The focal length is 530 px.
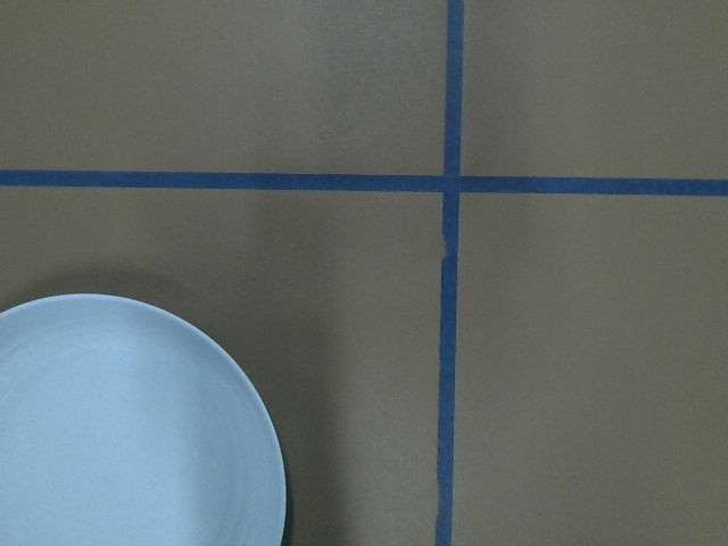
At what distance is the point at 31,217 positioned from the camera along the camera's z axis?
0.327m

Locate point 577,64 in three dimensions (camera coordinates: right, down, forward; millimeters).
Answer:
(129, -126, 320)

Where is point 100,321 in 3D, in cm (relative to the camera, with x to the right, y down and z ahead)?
(-15.6, 3.0, 31.0)

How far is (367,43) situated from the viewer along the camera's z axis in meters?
0.323

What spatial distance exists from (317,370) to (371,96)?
171 millimetres

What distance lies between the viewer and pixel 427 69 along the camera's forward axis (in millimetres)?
322

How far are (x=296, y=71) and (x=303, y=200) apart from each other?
0.080 metres

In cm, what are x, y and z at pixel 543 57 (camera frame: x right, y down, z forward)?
(10.8, -13.0, 32.0)

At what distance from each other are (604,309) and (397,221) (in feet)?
0.447

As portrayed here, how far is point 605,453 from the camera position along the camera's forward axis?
318 mm

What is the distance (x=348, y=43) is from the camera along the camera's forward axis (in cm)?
32.3

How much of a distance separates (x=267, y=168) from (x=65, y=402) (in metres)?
0.188

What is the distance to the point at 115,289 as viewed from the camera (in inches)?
12.84

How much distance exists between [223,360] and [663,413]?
26.4 centimetres

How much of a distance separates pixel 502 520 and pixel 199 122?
305 millimetres

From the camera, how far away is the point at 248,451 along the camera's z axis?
30.8 cm

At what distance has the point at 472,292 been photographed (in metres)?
0.320

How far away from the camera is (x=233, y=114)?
1.063 ft
